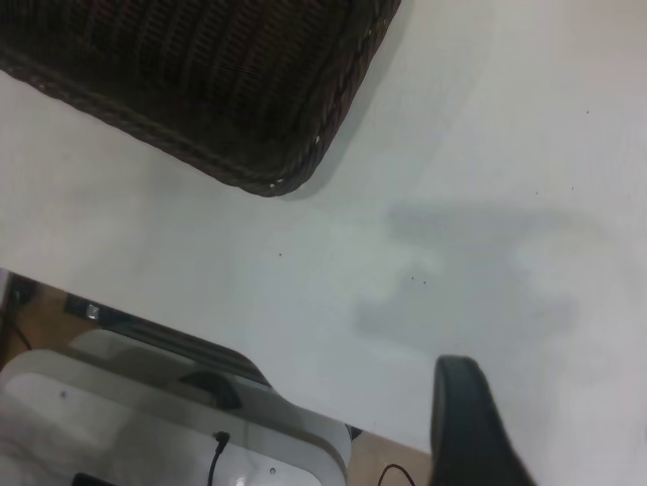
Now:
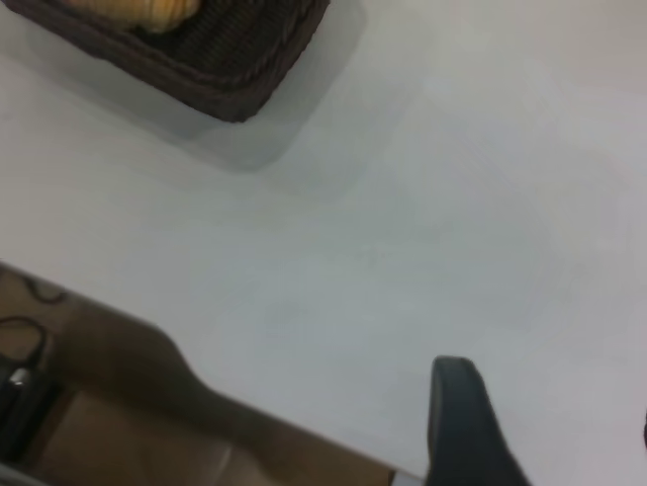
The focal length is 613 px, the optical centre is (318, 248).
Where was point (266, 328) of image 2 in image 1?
[334, 352]
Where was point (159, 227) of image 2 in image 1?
[228, 263]
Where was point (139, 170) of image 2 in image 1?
[200, 206]
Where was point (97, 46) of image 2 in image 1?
[143, 138]
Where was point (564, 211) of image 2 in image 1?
[625, 217]
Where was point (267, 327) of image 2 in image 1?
[334, 351]
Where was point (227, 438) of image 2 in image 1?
hidden
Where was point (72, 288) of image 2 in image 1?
[164, 325]
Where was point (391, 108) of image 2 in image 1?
[444, 111]
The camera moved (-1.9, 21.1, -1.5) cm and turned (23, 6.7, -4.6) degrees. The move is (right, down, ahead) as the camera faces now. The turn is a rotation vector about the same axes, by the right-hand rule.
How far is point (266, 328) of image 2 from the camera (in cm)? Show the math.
Match in image 1: (334, 352)
Lens distortion: small
With the camera's turn undone = (334, 352) rotated by (-23, -6.7, 4.6) degrees = (237, 640)
Parallax in y = 640 − 328 = 312 px
Pixels from centre = 640 − 248 = 392 px
Depth = (focal length × move down − pixels from centre × move ahead) ÷ parallax = (613 × 21.1 − 392 × (-1.5)) ÷ 312 = (12934.3 − (-588)) ÷ 312 = 13522.3 ÷ 312 = 43.3 cm
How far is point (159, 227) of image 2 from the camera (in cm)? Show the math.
Match in image 1: (228, 263)
Lens distortion: small
With the camera's turn undone = (228, 263) rotated by (-23, -6.7, 4.6) degrees = (128, 518)
Parallax in y = 518 − 227 = 291 px
Pixels from centre = 518 − 248 = 270 px
Depth = (focal length × move down − pixels from centre × move ahead) ÷ parallax = (613 × 21.1 − 270 × (-1.5)) ÷ 291 = (12934.3 − (-405)) ÷ 291 = 13339.3 ÷ 291 = 45.8 cm
